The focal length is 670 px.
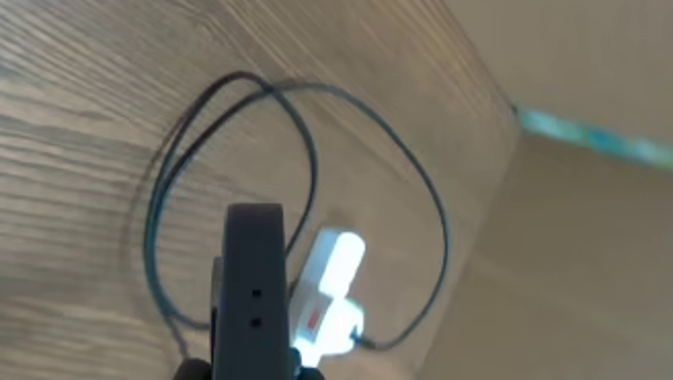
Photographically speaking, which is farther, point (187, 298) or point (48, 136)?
point (187, 298)

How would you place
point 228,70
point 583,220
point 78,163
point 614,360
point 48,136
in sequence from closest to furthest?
point 48,136 → point 78,163 → point 228,70 → point 614,360 → point 583,220

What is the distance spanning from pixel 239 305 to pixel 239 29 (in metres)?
0.399

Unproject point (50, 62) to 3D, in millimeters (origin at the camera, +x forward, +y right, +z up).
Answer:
(348, -157, 70)

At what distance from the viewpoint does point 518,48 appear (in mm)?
740

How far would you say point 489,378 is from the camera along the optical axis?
941 mm

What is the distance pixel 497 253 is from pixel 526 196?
0.302 feet

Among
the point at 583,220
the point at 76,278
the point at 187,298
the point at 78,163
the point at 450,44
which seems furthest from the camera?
the point at 583,220

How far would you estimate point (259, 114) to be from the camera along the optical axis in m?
0.508

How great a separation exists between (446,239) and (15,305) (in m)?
0.618

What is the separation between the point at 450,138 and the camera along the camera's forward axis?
809mm

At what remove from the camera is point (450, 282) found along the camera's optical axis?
968mm

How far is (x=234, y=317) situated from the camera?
0.086 meters

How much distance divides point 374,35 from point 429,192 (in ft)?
0.859

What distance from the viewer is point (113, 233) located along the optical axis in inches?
16.76

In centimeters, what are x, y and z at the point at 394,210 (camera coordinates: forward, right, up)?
(75.1, 6.2, -2.2)

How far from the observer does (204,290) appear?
0.521 meters

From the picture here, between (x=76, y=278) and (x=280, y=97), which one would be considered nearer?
(x=76, y=278)

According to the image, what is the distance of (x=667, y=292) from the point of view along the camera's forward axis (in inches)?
34.75

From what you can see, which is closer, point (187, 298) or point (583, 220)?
point (187, 298)

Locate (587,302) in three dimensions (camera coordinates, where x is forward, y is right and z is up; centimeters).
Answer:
(91.7, 32.4, -14.6)

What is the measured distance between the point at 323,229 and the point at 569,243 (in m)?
0.453

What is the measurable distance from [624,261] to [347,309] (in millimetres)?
473
